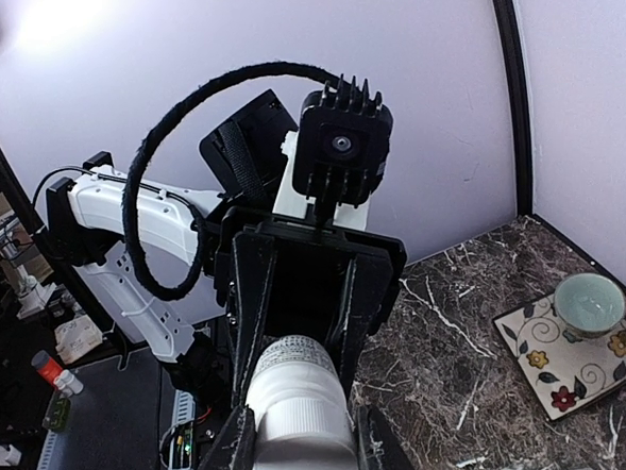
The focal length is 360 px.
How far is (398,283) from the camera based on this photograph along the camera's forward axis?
194mm

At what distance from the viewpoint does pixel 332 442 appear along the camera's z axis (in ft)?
0.25

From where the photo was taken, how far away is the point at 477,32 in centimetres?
57.9

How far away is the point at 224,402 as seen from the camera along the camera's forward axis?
1.881 feet

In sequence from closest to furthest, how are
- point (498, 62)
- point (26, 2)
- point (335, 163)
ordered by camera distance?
1. point (335, 163)
2. point (26, 2)
3. point (498, 62)

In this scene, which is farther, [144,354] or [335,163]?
[144,354]

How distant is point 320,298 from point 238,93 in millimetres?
484

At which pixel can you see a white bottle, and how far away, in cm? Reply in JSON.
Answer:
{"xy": [299, 406], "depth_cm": 8.5}

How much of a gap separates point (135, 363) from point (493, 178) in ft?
2.97

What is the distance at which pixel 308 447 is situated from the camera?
0.08 m

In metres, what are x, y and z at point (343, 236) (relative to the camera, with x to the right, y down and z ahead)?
(0.016, 0.001, 0.189)

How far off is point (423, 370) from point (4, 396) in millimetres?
3021

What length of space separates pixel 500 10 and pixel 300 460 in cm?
76.9

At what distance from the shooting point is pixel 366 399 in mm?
514

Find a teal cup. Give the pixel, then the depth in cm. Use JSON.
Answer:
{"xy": [589, 300], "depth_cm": 45.0}

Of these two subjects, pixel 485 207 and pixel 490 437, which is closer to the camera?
pixel 490 437

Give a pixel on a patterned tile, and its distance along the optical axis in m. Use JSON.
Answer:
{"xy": [543, 372], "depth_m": 0.428}

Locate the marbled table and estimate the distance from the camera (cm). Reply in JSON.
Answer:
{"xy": [442, 385], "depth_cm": 49.0}

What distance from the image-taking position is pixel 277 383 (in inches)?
3.90

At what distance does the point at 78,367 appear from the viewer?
76.5 centimetres

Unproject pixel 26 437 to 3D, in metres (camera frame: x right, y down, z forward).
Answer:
(-0.671, 0.476, 0.574)
